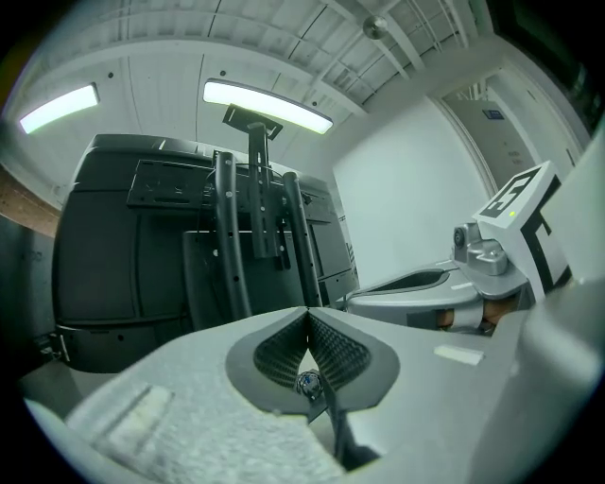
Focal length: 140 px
Input: Is it the surface at column 296, row 147 or the surface at column 384, row 156 that's closer to the camera?
Output: surface at column 384, row 156
Input: Going by depth from the camera, is the surface at column 187, row 241 the nearer one relative to the surface at column 306, row 274? Yes or no?
Output: Yes
Input: Quick one: depth of the surface at column 241, row 191, in inches?
Output: 14.2
Input: If I'm looking through this camera, how far away is the surface at column 210, row 214, in inches?
Output: 11.8
Input: What's the z-distance of the surface at column 416, row 262 from the camera, in inches?
Output: 41.6
